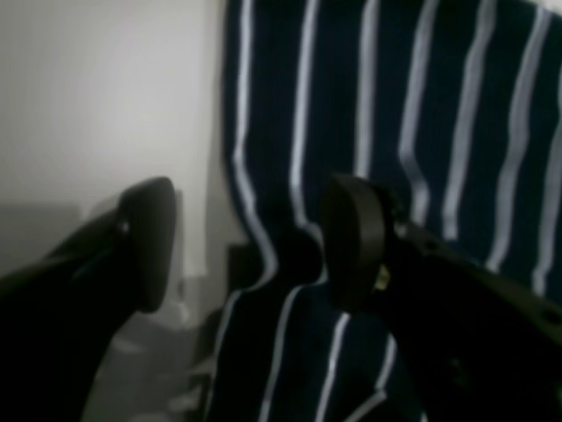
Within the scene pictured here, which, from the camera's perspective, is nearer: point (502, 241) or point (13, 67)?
point (13, 67)

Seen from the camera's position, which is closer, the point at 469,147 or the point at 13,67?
the point at 13,67

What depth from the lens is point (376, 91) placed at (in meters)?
0.143

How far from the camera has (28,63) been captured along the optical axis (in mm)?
113

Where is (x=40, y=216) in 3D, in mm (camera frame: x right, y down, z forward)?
(-92, 2, 114)

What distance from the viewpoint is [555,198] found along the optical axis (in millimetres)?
169

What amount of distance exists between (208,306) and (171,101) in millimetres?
84

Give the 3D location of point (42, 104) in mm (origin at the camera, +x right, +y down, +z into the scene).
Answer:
(-91, -41, 114)

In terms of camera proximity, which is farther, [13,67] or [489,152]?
[489,152]

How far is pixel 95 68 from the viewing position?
0.388ft

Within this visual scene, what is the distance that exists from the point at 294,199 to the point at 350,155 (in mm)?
33

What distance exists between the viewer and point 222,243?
0.423 feet

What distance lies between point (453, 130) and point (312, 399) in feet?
0.443

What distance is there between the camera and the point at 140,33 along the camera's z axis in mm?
121

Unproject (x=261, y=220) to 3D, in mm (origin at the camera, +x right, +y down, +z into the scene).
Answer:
(-8, 4, 130)

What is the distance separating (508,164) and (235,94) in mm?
135

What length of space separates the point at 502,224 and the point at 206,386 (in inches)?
6.26

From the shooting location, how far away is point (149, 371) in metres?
0.125

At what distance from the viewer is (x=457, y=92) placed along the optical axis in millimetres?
153

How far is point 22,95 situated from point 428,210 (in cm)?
17.6

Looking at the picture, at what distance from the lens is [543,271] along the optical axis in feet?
0.565
